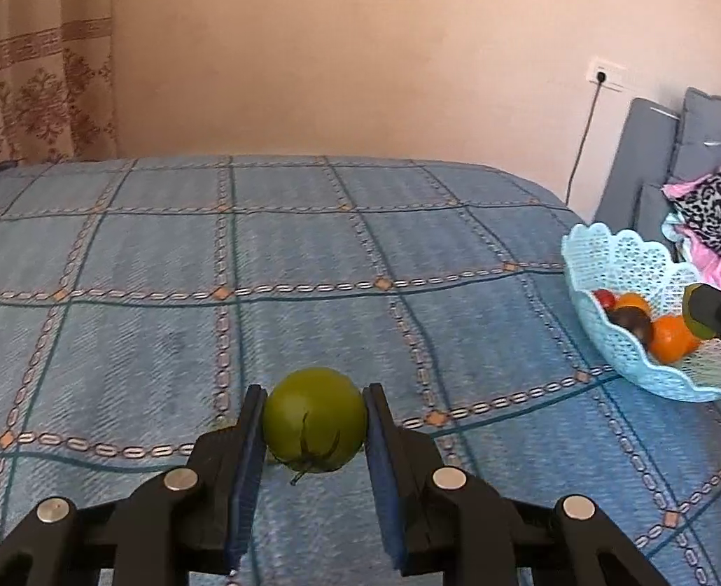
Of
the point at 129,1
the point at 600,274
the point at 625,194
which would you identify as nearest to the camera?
the point at 600,274

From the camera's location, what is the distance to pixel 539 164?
1.361 metres

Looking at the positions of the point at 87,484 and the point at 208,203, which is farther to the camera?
the point at 208,203

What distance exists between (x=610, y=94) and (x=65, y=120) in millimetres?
1622

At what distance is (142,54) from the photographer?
2.906ft

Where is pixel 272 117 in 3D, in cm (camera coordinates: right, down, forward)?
(-23.1, -47.9, 108.5)

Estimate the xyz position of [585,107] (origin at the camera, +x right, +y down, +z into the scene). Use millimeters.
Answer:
(799, -632, 1252)

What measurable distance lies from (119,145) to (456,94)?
3.228 feet

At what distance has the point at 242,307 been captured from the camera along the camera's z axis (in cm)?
29.8

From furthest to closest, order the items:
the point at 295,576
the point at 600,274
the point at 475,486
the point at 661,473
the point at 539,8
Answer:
1. the point at 539,8
2. the point at 600,274
3. the point at 661,473
4. the point at 295,576
5. the point at 475,486

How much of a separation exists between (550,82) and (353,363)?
1315mm

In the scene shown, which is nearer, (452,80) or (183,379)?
(183,379)

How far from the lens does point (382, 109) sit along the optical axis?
113.9 cm

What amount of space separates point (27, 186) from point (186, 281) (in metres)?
0.289

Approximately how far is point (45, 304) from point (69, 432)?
120mm

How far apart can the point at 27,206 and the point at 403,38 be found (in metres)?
1.022

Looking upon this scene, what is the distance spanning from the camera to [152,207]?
37.8 centimetres

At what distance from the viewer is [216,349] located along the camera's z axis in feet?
0.862

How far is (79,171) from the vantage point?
16.92 inches

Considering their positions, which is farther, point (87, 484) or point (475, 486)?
point (87, 484)

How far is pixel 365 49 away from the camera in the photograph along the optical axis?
3.356ft

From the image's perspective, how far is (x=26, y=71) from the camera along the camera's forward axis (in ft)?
1.622

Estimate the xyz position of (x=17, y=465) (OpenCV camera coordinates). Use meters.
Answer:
(-0.177, 0.093, 0.159)
